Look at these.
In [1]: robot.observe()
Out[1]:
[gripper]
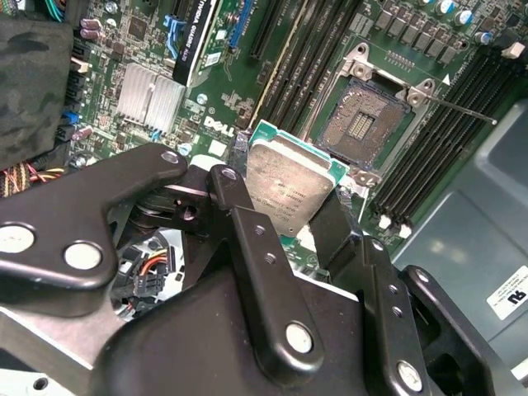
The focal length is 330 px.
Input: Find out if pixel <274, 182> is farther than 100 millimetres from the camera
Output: Yes
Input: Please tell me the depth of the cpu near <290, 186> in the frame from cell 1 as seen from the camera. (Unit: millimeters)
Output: It's roughly 151 millimetres from the lens.
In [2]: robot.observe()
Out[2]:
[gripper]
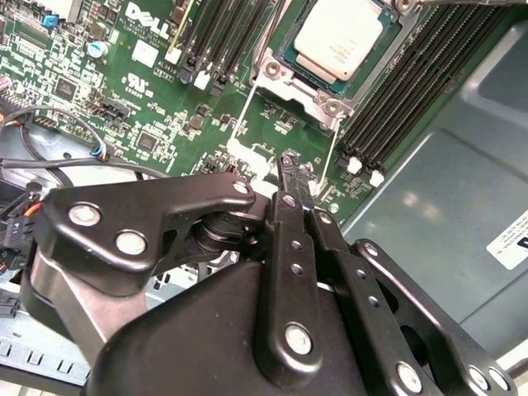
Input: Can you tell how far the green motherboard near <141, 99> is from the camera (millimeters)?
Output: 213 millimetres or so.
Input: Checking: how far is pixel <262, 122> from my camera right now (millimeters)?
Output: Somewhere near 224 millimetres.
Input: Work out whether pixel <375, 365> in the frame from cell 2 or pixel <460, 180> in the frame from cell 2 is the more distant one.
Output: The farther one is pixel <460, 180> in the frame from cell 2.
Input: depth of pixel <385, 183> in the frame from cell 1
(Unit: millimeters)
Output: 274 millimetres or so.
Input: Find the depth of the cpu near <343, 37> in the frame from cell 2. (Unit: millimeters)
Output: I'd estimate 192 millimetres.
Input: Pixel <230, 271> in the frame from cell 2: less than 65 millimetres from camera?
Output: No
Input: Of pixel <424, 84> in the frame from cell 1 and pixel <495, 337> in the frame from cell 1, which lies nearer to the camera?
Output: I'd say pixel <495, 337> in the frame from cell 1.
